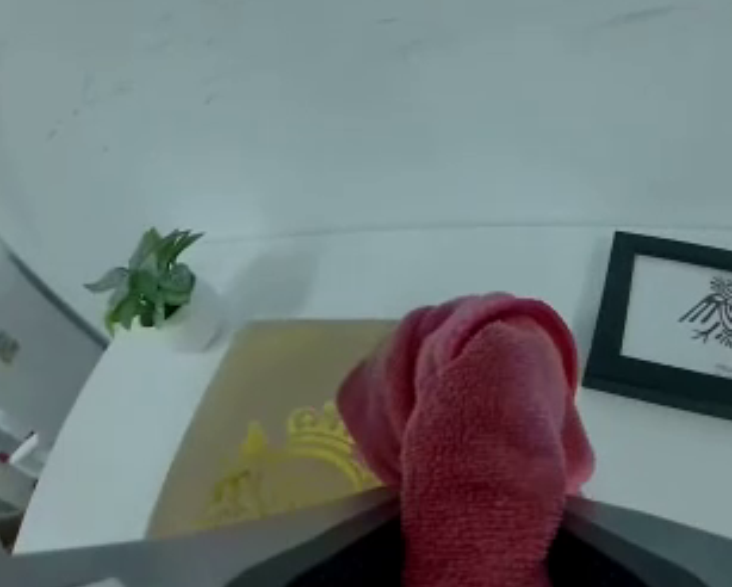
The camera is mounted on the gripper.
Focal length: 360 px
[INFO] the spot at pixel [630, 246] or the bunched red cloth @ [478, 423] farther away: The spot at pixel [630, 246].
[INFO] nearer of the small plant @ [149, 285] and the spot at pixel [478, 349]: The spot at pixel [478, 349].
[INFO] farther from lens, the spot at pixel [683, 106] or the spot at pixel [304, 220]: The spot at pixel [304, 220].
[INFO] the spot at pixel [256, 89] camera range: 0.247 m.
[INFO] 3D distance between the bunched red cloth @ [478, 423] and the small plant @ [149, 285]: 0.234 m.
[INFO] camera-to-spot at pixel [206, 476] distance: 0.153 m.
